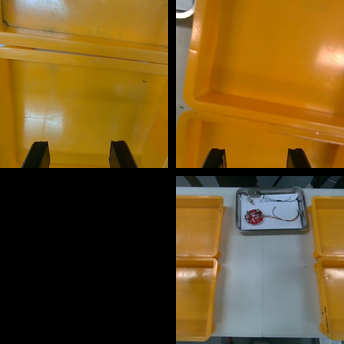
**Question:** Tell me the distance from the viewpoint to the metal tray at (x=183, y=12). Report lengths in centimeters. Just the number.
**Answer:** 25.9

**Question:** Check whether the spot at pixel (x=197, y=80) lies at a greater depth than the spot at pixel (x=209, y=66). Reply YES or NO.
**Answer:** NO.

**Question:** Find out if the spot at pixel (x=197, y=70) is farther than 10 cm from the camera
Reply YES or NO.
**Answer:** YES.

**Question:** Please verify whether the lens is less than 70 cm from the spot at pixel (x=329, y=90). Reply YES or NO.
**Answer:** YES.

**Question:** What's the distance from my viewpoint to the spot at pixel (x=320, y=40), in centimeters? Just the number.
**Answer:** 27.7

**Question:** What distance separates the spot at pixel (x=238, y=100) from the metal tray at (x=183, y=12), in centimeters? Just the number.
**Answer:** 19.9

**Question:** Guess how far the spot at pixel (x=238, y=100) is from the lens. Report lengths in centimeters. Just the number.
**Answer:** 26.1

